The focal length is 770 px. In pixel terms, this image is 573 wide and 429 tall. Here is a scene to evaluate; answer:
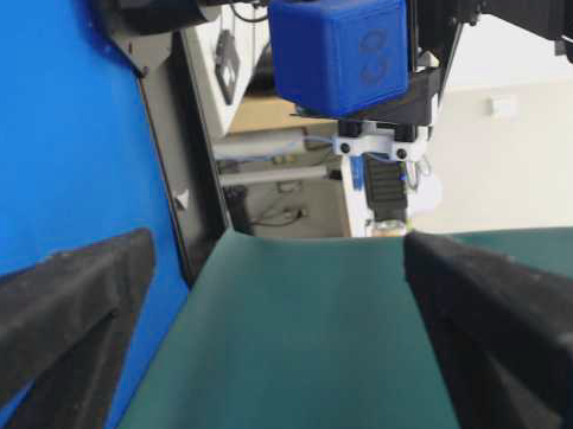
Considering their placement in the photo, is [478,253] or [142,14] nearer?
[478,253]

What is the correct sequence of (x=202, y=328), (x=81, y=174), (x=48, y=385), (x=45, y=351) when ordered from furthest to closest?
(x=202, y=328), (x=81, y=174), (x=48, y=385), (x=45, y=351)

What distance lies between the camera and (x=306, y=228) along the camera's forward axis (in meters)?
3.216

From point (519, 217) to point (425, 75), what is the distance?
2723 mm

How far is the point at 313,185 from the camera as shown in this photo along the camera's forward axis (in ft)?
10.318

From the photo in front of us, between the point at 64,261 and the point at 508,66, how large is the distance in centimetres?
257.0

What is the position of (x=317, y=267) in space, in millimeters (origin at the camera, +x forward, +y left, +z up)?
(905, -36, -62)

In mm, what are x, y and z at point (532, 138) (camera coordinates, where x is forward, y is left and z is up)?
(2814, -899, 280)

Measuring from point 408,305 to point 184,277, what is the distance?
0.809ft

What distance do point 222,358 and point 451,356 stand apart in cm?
65.1

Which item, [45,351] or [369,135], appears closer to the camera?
[45,351]

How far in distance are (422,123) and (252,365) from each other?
45.7 cm

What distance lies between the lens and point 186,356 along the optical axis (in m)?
0.771

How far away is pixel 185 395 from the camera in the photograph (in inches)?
28.44

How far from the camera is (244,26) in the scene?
1.306 m

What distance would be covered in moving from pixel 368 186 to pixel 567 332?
2.272m

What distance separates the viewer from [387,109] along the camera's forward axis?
0.343 m

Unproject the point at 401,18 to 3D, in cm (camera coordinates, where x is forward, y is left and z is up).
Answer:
(28.2, -4.2, 7.2)

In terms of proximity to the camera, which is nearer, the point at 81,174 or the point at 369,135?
the point at 369,135

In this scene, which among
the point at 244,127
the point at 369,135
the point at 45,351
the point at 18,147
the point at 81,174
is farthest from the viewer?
the point at 244,127

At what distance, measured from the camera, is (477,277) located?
4.60 inches

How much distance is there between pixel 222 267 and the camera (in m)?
0.915

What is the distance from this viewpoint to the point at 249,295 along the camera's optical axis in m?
0.860
